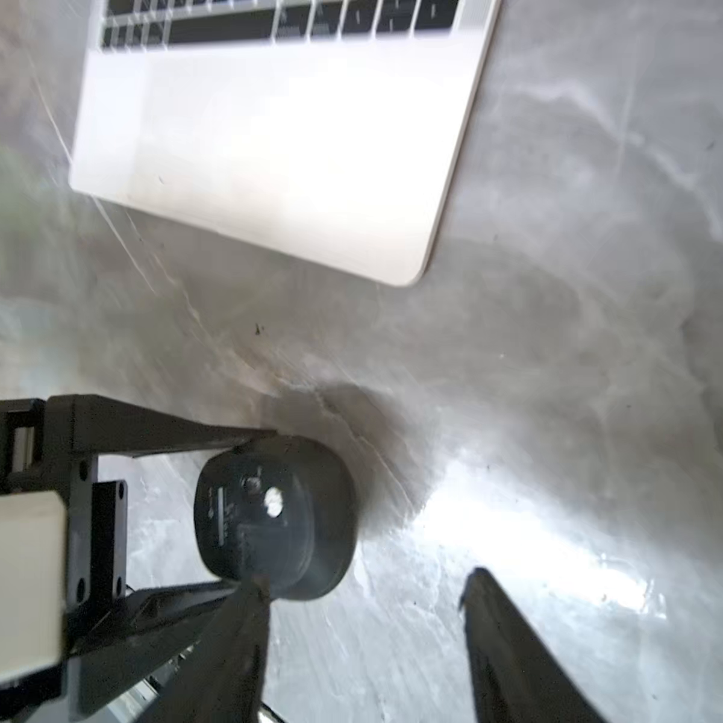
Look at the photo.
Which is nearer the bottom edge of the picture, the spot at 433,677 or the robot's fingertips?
The spot at 433,677
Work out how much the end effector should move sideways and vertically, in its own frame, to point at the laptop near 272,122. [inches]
Left by 1.9 in and up by 3.8 in
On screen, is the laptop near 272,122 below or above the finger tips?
Above
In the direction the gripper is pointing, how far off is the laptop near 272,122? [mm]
~174 mm
